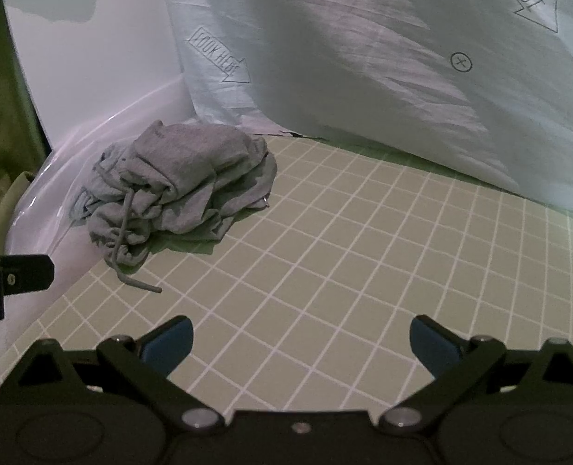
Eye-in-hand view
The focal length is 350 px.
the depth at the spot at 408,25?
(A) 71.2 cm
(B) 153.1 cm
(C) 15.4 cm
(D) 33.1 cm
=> D
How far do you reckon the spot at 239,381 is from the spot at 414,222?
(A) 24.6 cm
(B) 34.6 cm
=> A
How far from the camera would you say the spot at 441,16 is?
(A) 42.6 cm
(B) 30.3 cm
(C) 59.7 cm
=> B
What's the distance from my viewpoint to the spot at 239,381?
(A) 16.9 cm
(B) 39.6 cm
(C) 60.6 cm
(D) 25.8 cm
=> D
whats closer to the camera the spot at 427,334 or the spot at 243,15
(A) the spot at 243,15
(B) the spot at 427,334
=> B
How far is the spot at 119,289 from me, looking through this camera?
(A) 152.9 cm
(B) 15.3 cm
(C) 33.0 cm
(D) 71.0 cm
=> C
